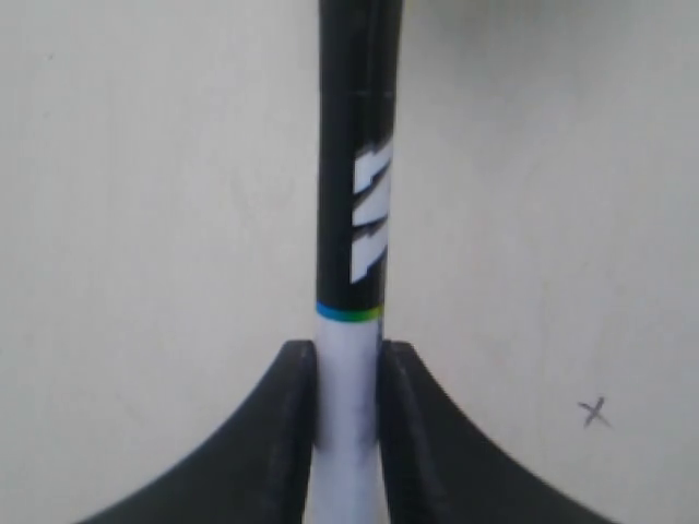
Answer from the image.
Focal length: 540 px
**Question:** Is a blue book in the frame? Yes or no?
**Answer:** No.

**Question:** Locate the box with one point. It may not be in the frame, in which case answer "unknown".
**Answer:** unknown

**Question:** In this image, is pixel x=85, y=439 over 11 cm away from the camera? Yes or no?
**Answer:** Yes.

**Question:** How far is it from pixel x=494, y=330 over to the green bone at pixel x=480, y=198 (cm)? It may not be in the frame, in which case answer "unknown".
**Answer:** unknown

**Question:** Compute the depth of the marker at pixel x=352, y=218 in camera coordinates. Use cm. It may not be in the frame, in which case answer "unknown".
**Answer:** It's 9.8 cm away.

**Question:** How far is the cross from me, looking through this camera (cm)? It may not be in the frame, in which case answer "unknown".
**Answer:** The camera is 14.3 cm from the cross.

